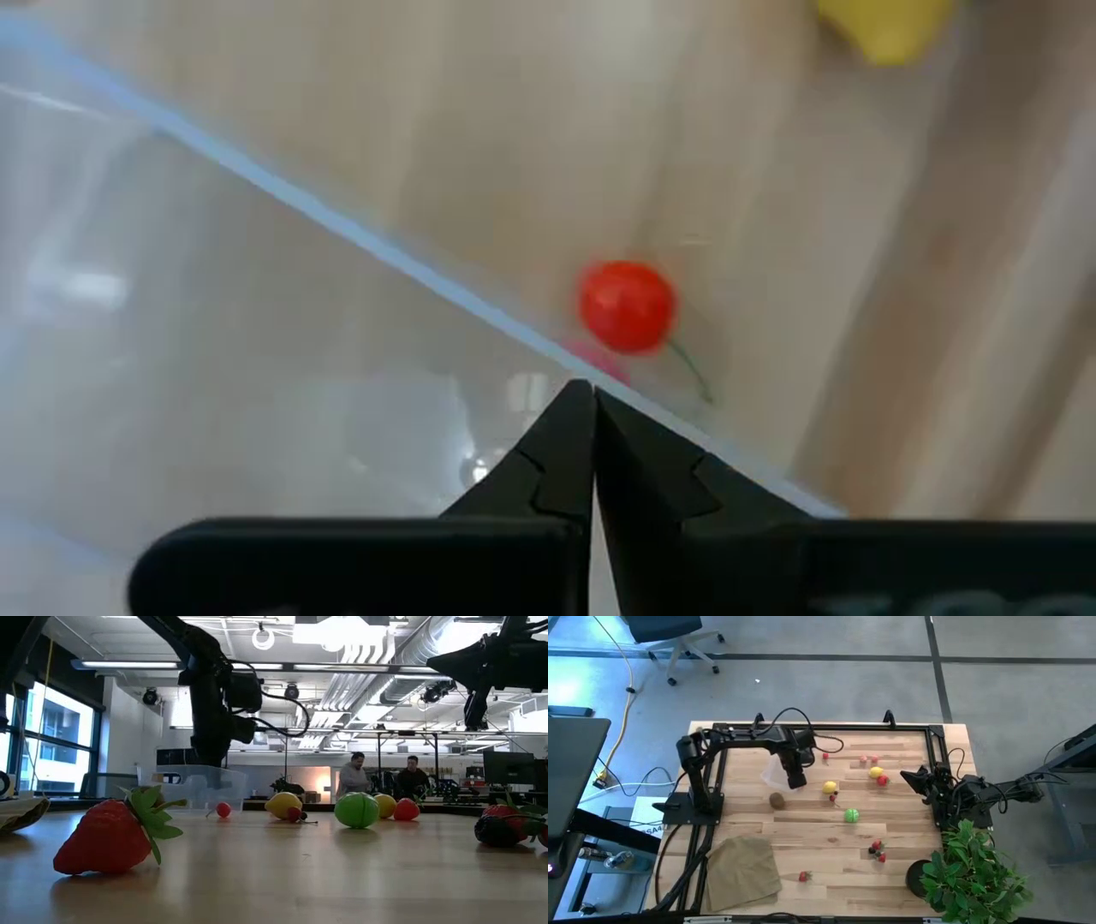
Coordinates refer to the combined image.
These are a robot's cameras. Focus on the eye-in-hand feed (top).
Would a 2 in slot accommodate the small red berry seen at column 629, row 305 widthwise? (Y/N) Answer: Y
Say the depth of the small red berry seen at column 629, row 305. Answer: approximately 5.7 in
